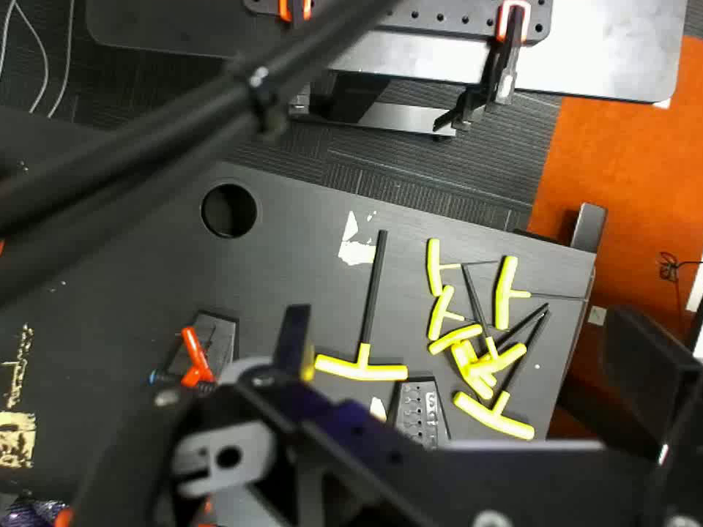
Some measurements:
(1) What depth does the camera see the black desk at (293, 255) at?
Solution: 728mm
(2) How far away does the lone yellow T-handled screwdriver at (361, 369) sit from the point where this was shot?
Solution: 749mm
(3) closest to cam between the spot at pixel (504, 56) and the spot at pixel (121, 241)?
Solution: The spot at pixel (504, 56)
